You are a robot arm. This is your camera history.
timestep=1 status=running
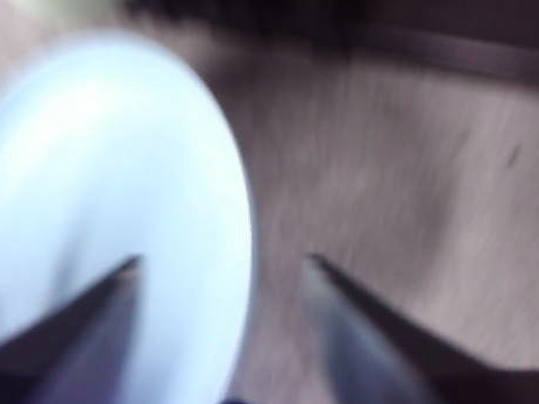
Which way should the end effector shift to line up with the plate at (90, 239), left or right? Left.
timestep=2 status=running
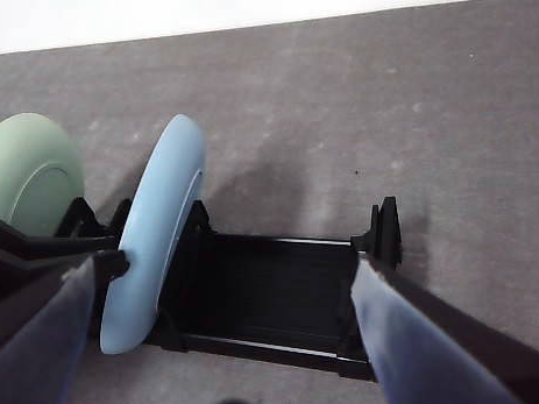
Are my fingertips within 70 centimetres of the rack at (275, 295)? Yes.
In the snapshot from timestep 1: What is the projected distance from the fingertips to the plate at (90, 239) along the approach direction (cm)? About 12.4 centimetres.
